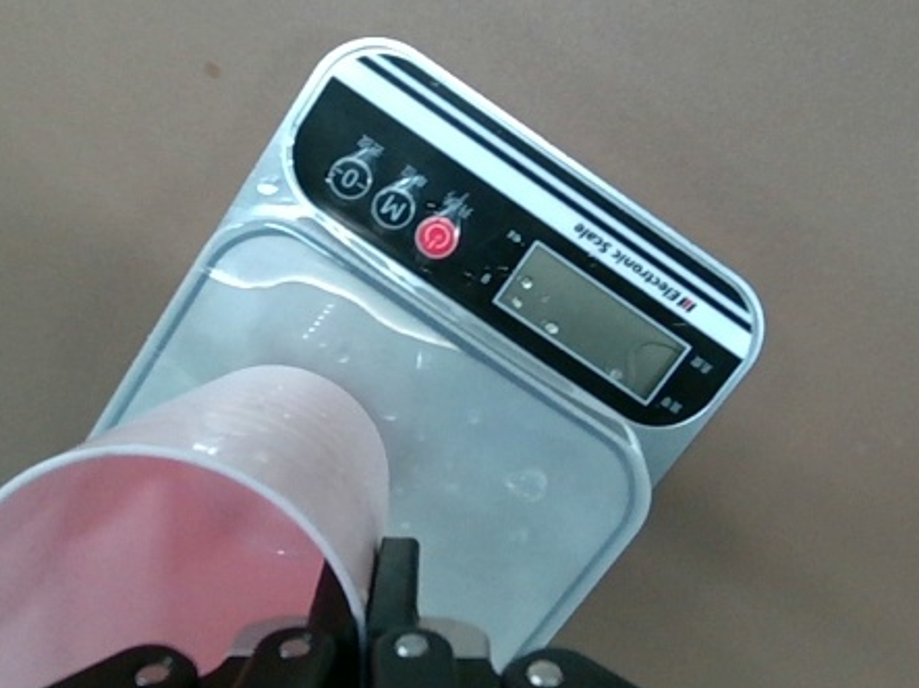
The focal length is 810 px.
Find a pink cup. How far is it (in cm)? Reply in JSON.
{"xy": [189, 525], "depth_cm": 21.5}
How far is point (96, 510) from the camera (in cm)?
19.2
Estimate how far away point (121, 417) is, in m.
0.23
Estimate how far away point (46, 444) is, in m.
0.27
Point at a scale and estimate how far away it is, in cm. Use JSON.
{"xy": [534, 342], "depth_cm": 23.0}
